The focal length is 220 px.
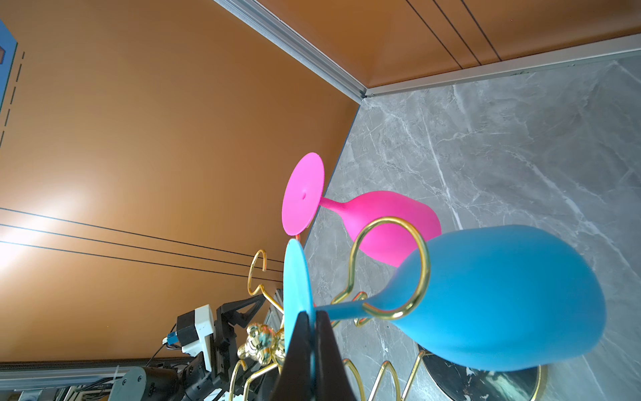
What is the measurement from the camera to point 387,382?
40.4cm

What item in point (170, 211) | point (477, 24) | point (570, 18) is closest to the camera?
point (570, 18)

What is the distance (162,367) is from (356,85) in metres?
0.81

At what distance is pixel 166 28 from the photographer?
0.53 meters

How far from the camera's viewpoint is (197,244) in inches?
26.95

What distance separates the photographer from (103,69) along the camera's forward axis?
1.653 feet

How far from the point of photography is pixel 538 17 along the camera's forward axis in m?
0.33

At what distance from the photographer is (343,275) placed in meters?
0.57

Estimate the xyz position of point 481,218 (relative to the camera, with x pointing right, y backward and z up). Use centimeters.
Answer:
(26.7, -35.5, -3.7)

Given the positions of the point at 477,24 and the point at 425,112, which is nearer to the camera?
the point at 477,24

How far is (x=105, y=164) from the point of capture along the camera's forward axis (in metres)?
0.55

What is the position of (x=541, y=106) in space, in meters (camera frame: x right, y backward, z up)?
(0.338, -0.332, 0.121)

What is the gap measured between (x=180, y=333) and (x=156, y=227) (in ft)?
1.34

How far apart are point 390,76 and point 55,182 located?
34.28 inches

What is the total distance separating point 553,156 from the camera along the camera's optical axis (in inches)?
12.00

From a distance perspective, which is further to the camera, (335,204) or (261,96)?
(261,96)

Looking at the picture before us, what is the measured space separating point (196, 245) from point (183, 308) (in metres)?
0.20
